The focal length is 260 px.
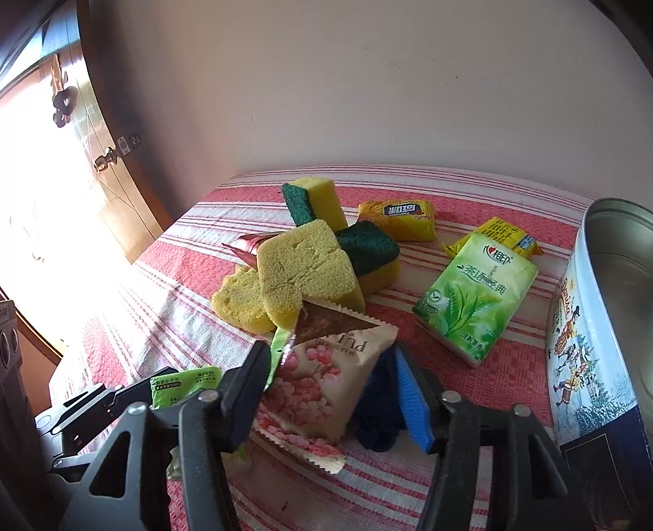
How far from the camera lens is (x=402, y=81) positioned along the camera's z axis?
27.5cm

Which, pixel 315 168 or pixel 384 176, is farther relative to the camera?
pixel 315 168

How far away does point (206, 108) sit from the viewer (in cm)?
44.1

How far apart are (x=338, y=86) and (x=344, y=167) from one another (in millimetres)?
136

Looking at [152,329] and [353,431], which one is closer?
[353,431]

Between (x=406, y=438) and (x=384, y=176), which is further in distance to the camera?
(x=384, y=176)

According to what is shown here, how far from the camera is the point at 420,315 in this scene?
5.43 inches

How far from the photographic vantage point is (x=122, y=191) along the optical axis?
0.595 m

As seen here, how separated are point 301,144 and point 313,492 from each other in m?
0.473

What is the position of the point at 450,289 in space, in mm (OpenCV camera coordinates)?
(72, 13, 135)

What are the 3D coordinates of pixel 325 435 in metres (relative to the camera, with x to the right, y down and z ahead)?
(0.000, 0.070, 0.090)

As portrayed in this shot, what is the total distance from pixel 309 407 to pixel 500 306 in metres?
0.112

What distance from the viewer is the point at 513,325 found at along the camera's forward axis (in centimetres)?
13.6

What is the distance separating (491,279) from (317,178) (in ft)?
0.490

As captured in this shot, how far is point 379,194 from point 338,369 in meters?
0.246

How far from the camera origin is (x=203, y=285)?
0.825 ft

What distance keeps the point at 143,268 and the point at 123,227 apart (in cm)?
71.4

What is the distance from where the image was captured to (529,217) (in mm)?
210

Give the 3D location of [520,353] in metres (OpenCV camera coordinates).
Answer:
(0.124, 0.054, 0.120)

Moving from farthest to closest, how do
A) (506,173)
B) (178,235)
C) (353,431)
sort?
(178,235), (506,173), (353,431)

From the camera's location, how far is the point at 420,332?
0.507 ft

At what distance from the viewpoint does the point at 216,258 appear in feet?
0.933

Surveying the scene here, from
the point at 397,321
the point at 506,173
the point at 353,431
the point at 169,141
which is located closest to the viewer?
the point at 353,431
